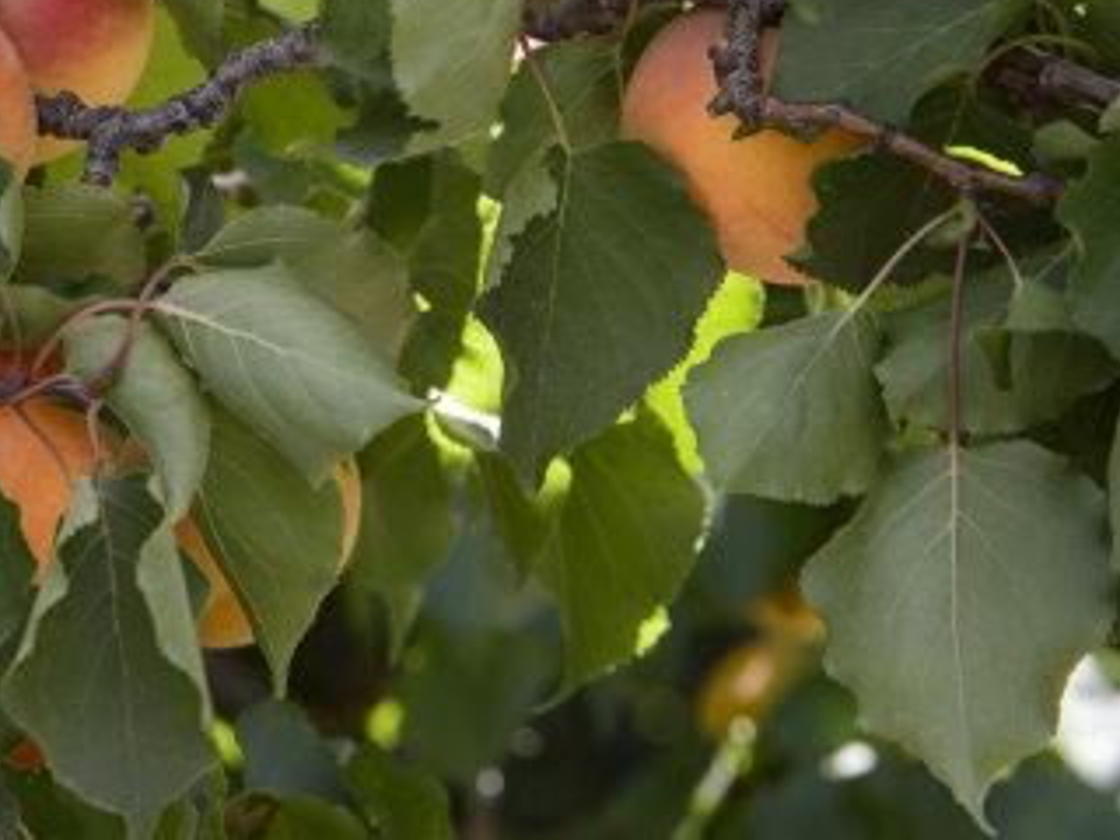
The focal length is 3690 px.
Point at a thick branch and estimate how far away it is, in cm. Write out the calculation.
Pixel: (173, 110)
Opposite edges: (40, 131), (313, 50)
Span in the image = sqrt((313 - 40)^2 + (131 - 50)^2) = 285 px
Physical span: about 5.1 cm
Depth = focal length * physical span / span in the image = 3690 * 5.1 / 285 = 66.0 cm
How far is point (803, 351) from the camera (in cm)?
60.2
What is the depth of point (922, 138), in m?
0.618
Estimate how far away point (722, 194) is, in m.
0.637
